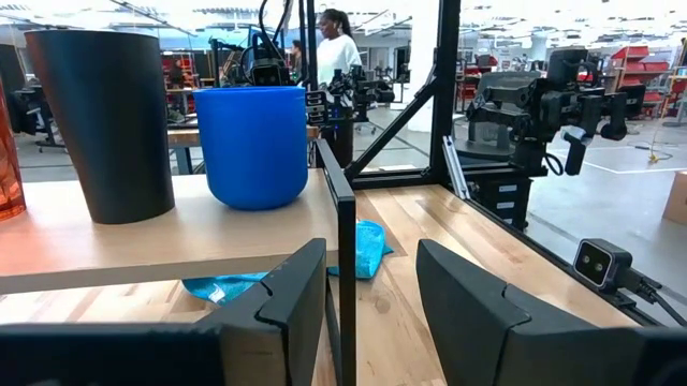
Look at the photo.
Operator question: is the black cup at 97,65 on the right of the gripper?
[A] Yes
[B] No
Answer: B
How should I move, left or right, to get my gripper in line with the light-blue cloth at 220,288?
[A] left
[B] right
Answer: A
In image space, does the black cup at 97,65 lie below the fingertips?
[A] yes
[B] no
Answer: B
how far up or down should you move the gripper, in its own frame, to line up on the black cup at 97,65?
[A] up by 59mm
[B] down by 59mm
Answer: A
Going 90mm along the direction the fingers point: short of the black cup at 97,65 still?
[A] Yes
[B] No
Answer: A
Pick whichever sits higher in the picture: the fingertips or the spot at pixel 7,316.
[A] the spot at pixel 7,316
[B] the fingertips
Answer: B
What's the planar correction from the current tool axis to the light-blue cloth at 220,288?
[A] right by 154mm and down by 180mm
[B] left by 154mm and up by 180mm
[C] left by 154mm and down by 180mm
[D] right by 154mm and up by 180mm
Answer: C
